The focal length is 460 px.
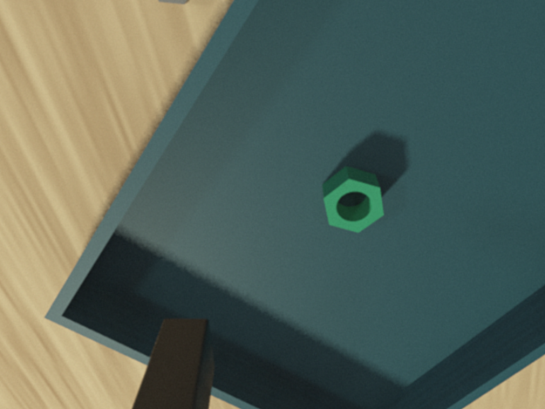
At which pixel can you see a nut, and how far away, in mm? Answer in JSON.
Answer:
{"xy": [359, 211], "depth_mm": 165}

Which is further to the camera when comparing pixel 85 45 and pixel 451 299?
pixel 451 299

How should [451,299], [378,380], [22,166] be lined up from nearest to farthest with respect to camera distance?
[22,166]
[451,299]
[378,380]

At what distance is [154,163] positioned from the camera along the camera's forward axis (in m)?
0.14

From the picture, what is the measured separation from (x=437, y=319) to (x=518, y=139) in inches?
3.33

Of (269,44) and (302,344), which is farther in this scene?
(302,344)

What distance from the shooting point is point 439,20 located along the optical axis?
5.36 inches

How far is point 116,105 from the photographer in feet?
0.51

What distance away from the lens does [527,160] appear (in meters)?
0.16

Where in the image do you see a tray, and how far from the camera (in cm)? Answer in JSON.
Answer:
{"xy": [271, 239], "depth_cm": 17.9}

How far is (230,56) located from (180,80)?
2.0 cm

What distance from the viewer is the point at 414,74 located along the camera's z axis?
0.474 ft

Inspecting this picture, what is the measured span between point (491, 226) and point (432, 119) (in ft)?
0.17

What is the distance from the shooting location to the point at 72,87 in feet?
0.51

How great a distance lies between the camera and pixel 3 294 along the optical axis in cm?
20.4

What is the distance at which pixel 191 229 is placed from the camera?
17.8 cm

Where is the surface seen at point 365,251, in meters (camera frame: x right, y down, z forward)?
(0.037, 0.019, 0.180)

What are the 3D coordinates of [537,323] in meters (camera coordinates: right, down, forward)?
(0.104, 0.047, 0.179)

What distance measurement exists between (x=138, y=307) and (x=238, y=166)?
8.3cm
